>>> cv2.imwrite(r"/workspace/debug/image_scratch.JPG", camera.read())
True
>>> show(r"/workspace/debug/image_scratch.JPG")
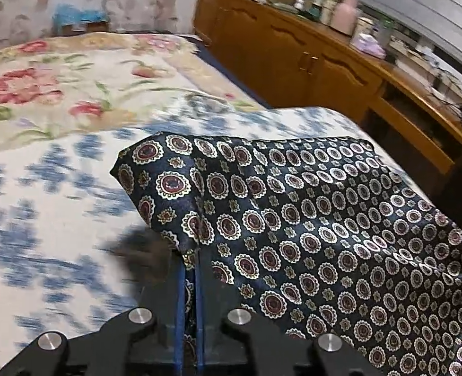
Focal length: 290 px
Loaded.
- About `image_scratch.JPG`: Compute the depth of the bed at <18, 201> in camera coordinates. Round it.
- approximately 17 centimetres
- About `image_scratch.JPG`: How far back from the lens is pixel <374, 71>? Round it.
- approximately 108 centimetres
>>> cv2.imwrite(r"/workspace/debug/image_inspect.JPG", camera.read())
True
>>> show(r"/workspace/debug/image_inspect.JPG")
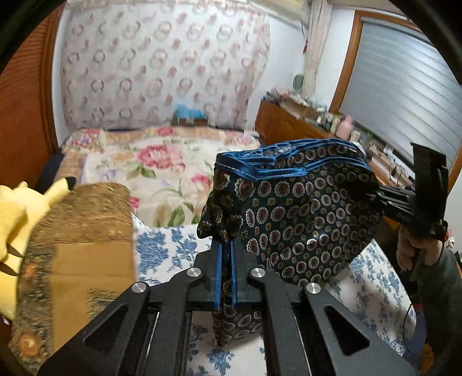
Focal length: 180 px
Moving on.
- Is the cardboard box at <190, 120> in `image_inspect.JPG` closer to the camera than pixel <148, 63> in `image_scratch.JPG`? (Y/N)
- N
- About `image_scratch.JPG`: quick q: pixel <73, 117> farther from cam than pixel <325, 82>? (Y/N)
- N
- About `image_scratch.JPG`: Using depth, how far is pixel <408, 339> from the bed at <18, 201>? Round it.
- approximately 30 centimetres
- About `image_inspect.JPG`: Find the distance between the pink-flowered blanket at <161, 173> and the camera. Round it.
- approximately 79 centimetres
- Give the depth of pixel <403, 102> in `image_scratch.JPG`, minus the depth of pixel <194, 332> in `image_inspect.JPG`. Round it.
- 93 centimetres
